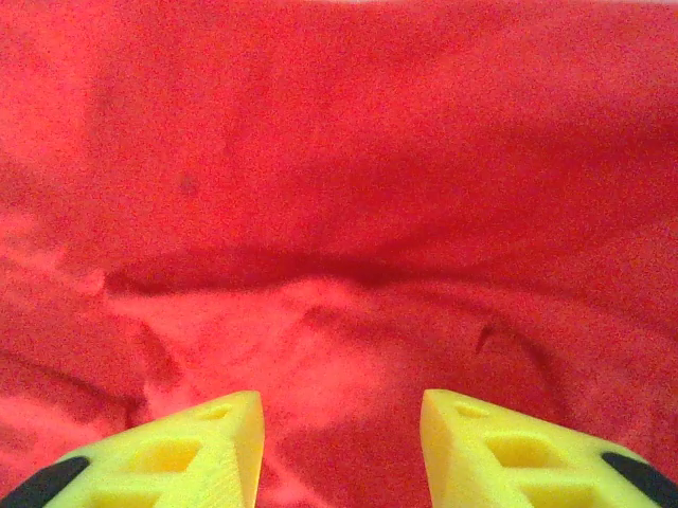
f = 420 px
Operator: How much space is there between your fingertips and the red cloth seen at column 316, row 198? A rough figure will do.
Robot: 65 millimetres, roughly.
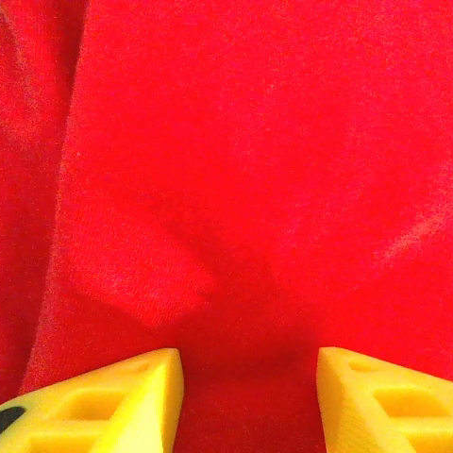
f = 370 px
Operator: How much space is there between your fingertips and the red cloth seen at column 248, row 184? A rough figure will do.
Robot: 48 millimetres, roughly.
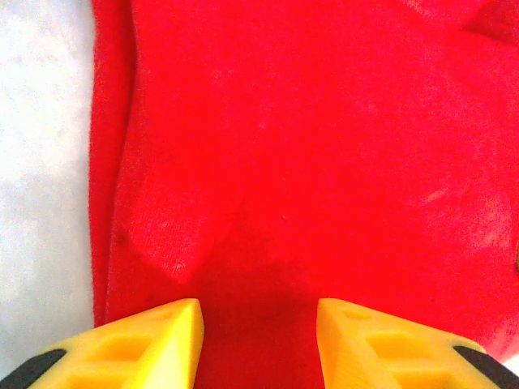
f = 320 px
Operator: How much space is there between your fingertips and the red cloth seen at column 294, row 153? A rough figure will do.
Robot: 50 millimetres, roughly.
